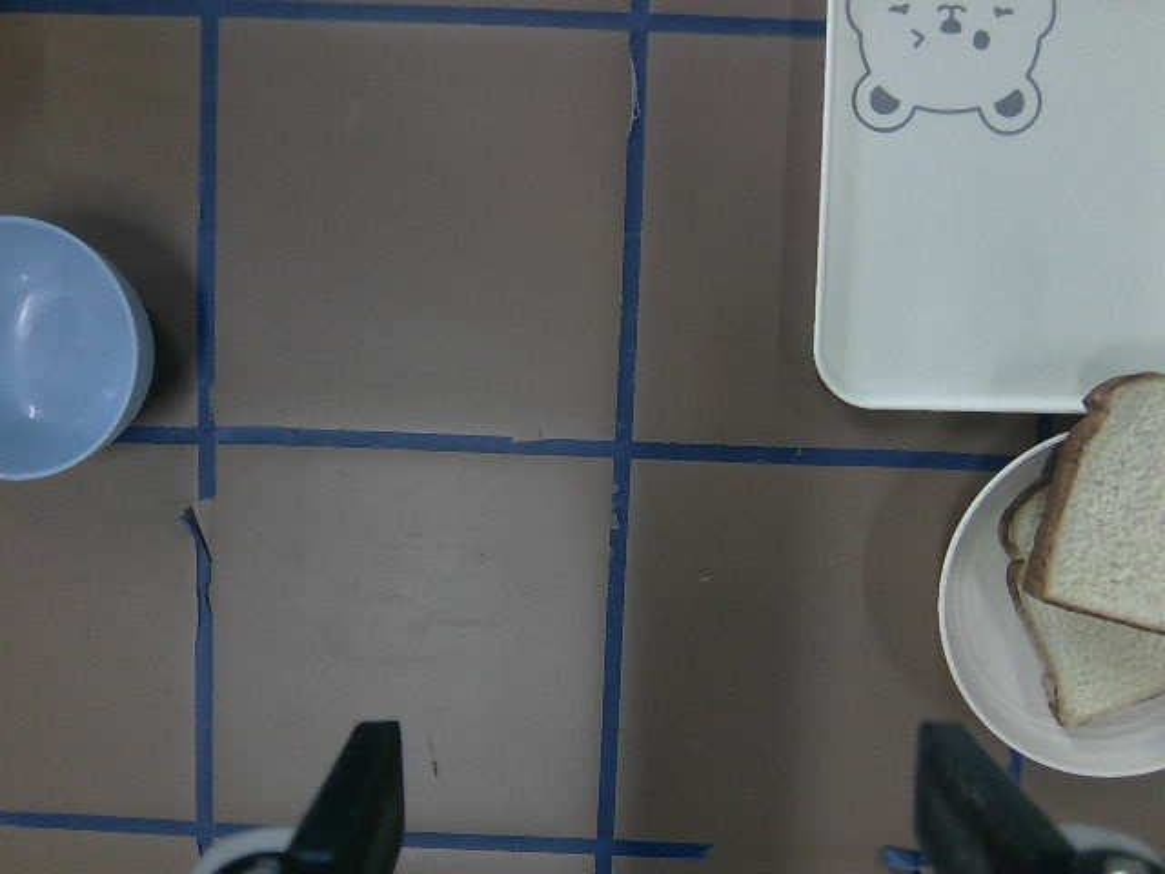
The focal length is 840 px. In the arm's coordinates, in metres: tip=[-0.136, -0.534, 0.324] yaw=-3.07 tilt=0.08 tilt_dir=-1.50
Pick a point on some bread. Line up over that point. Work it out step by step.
Bread: pixel (1098, 554)
Where the gripper would land: (614, 522)
Offset right in the image ~ 0.251 m
Offset up in the image ~ -0.017 m
Image right, in the arm's axes = (cos(yaw), sin(yaw)) = (cos(-3.07), sin(-3.07)) = (-0.997, -0.072)
Image up, in the arm's axes = (-sin(yaw), cos(yaw)) = (0.072, -0.997)
Move = offset right * image right + offset up * image up = 0.251 * (-0.997, -0.072) + (-0.017) * (0.072, -0.997) = (-0.251, -0.001) m
New position = tip + move = (-0.136, -0.534) + (-0.251, -0.001) = (-0.387, -0.535) m
Distance to move = sqrt((-0.251)**2 + (-0.001)**2) = 0.251 m
Lined up to begin with (within 0.02 m)? 0.251 >= 0.02, so no
